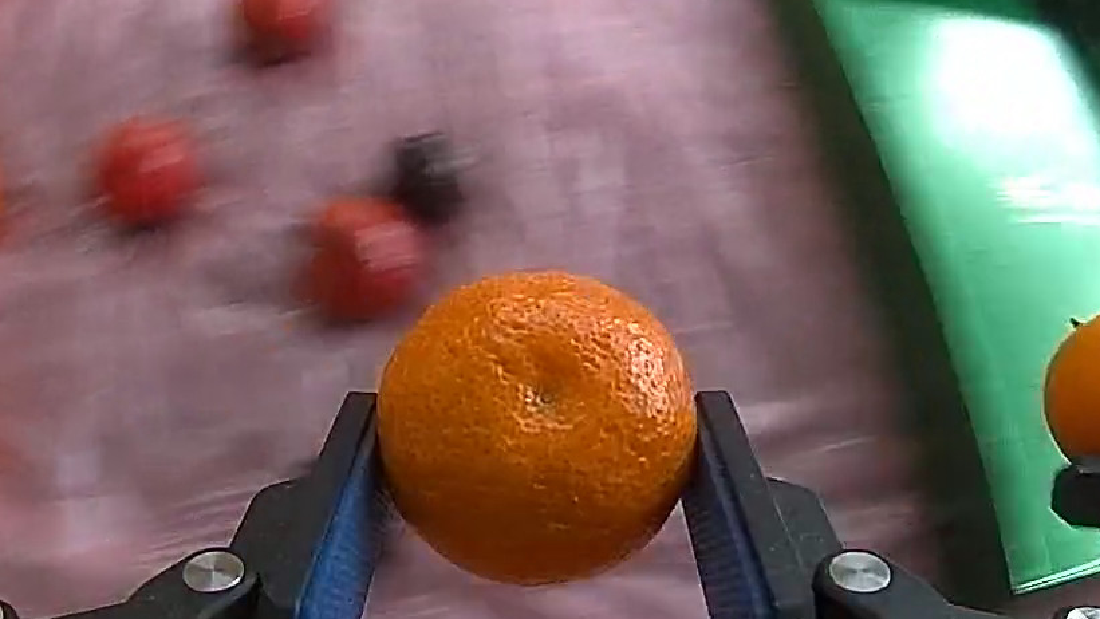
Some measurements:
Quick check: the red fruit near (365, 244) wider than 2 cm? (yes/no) Yes
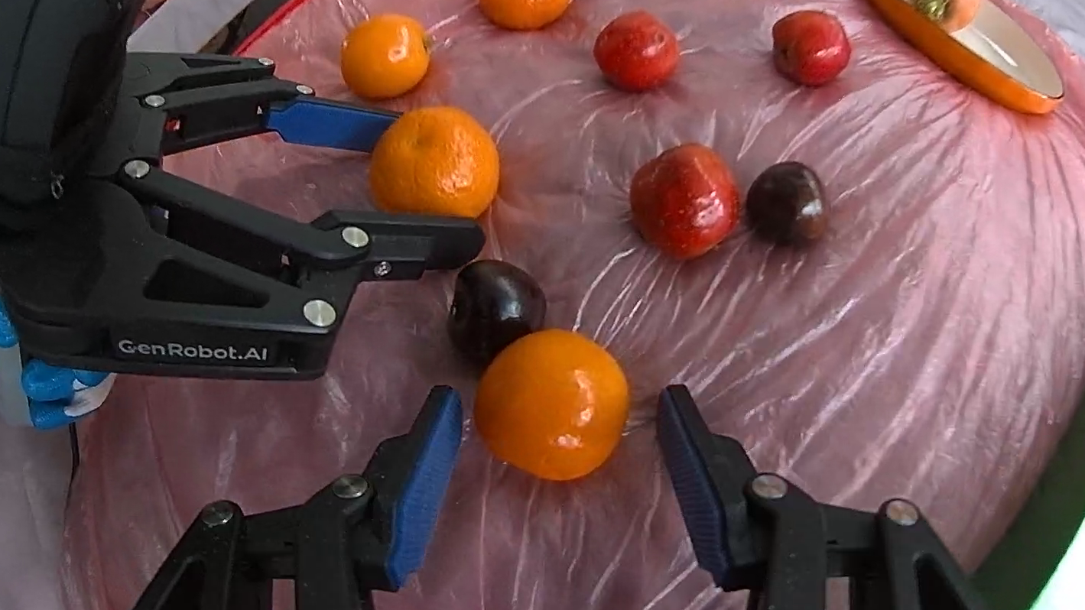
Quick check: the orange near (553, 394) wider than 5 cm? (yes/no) No
